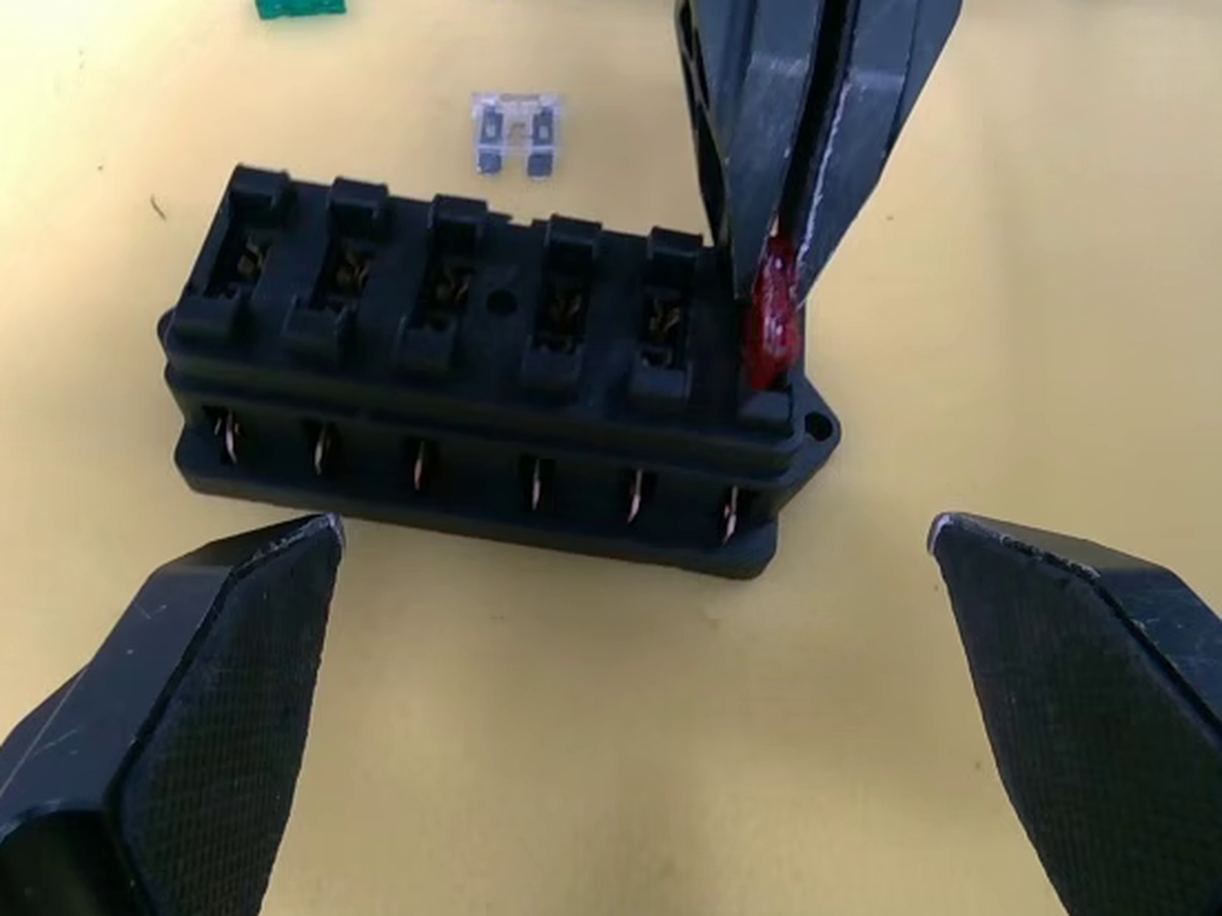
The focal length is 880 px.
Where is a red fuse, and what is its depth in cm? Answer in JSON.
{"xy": [770, 331], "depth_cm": 11.5}
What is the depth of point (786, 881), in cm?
11.6
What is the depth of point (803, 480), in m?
0.138
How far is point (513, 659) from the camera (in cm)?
13.1
